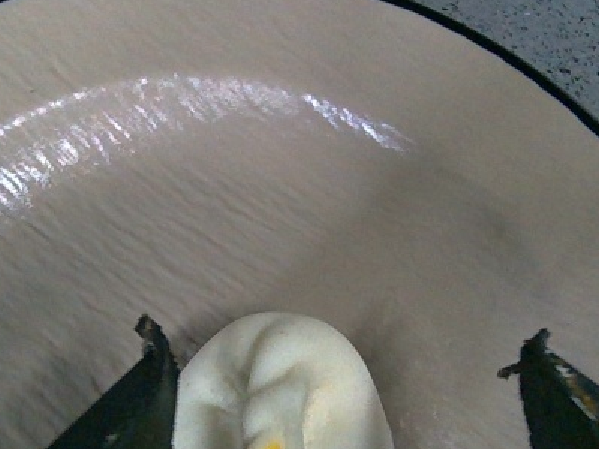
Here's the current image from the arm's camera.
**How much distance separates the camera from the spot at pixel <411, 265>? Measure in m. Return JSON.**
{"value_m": 0.144}

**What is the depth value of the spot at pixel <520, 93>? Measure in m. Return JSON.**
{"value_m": 0.144}

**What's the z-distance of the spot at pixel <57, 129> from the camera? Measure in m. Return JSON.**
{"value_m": 0.145}

